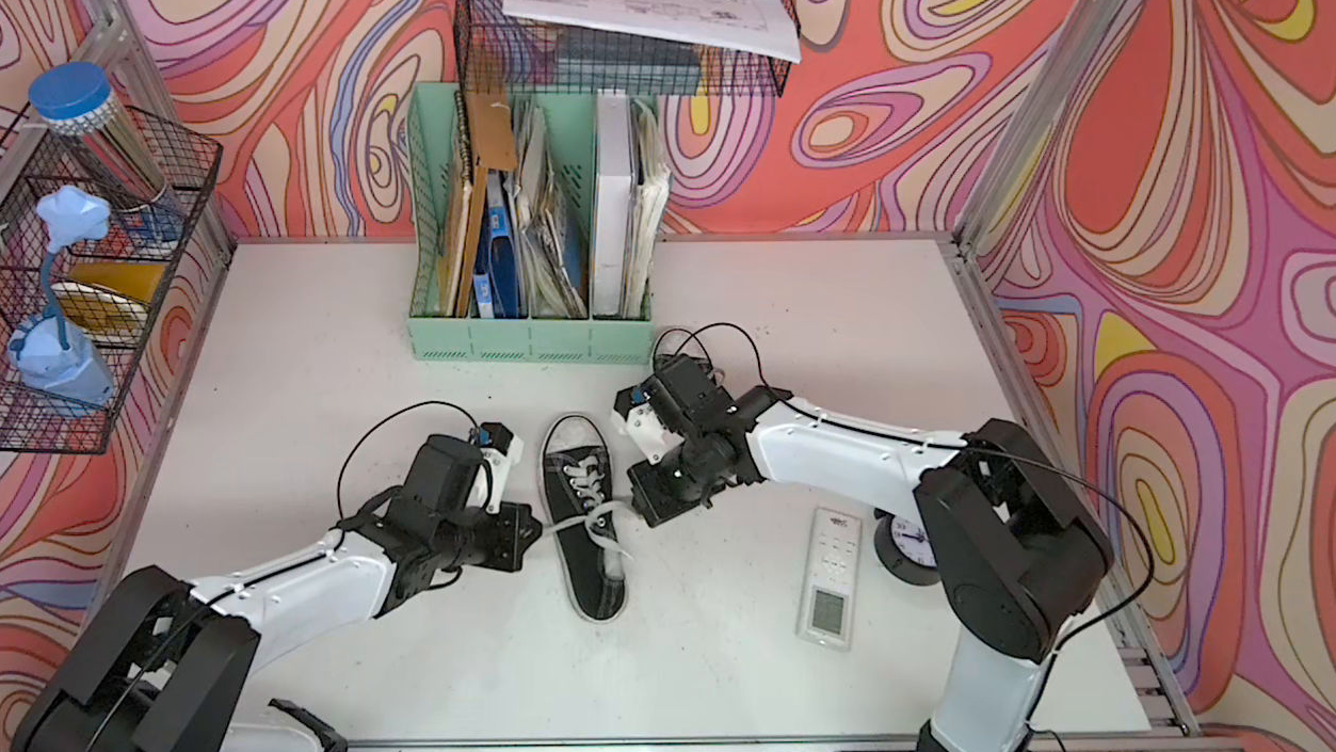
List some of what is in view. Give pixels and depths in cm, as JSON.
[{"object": "green perforated file organizer", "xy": [432, 336], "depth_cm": 104.0}, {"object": "white book in organizer", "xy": [605, 302], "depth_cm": 110.1}, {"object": "white remote control", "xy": [826, 594], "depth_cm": 85.8}]
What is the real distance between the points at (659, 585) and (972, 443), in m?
0.454
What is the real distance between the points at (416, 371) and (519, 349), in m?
0.146
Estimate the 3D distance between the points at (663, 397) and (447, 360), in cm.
39.4
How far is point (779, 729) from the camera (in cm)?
79.9
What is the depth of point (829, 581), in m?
0.872
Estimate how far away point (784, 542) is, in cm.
92.0
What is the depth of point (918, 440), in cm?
55.6
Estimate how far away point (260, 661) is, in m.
0.493
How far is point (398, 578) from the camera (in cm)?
63.8
